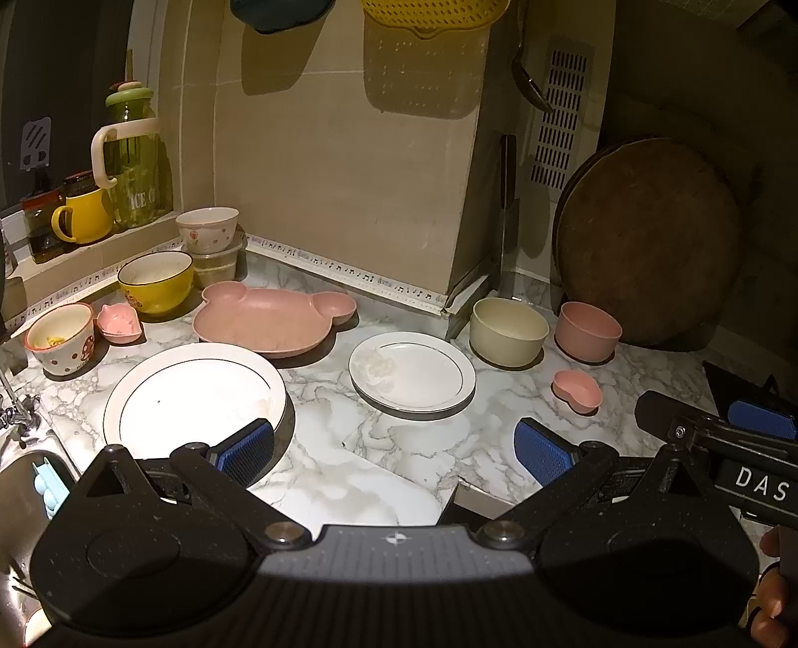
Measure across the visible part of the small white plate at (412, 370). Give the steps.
Actual size ~ 15.6 cm
Edges: (349, 373), (476, 379)
Apparent size = sqrt((476 - 349)**2 + (379 - 373)**2) = 127 px
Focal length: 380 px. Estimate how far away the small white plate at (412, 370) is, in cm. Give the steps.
Depth = focal length * actual size / apparent size = 380 * 15.6 / 127 = 46.7 cm
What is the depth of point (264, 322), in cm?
52.9
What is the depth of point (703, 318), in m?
0.534
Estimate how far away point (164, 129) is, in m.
0.518
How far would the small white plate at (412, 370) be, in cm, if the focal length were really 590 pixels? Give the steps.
Depth = focal length * actual size / apparent size = 590 * 15.6 / 127 = 72.5 cm
